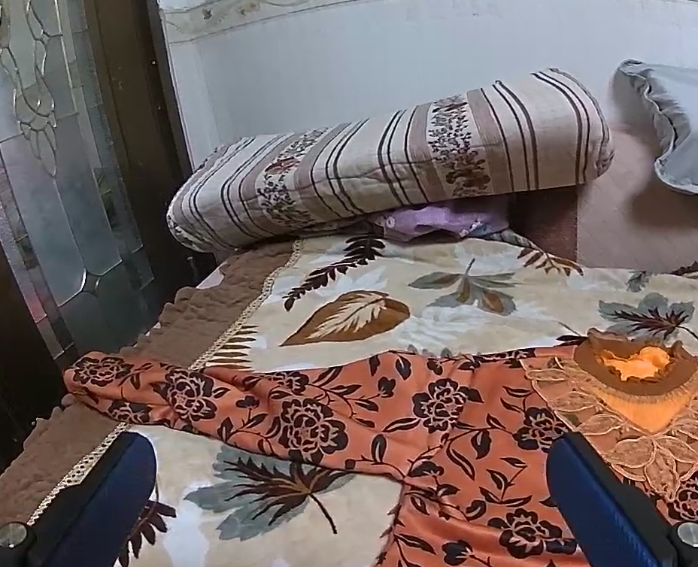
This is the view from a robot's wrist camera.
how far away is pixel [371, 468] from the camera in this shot About 0.385 m.
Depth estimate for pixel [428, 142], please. About 0.616 m.
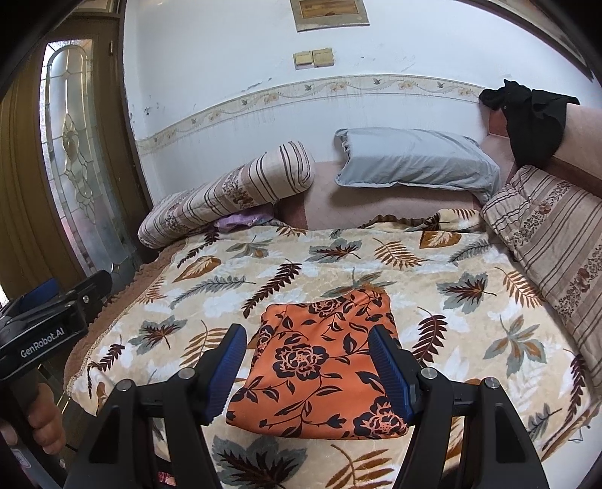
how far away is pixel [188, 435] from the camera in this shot About 0.049 m.
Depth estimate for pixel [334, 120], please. About 0.861 m.
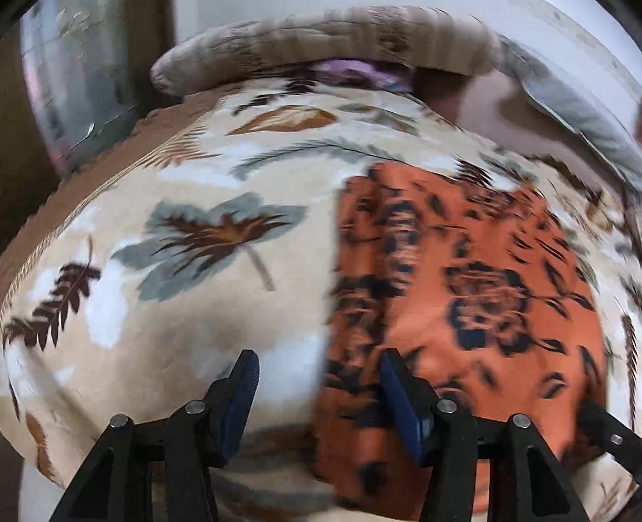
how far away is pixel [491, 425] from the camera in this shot About 0.061 m.
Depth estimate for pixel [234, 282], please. About 0.176 m.
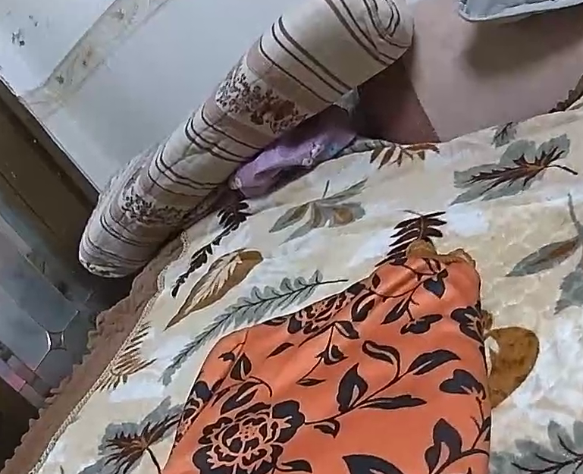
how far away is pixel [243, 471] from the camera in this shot About 0.269 m.
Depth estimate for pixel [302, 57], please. About 0.586 m.
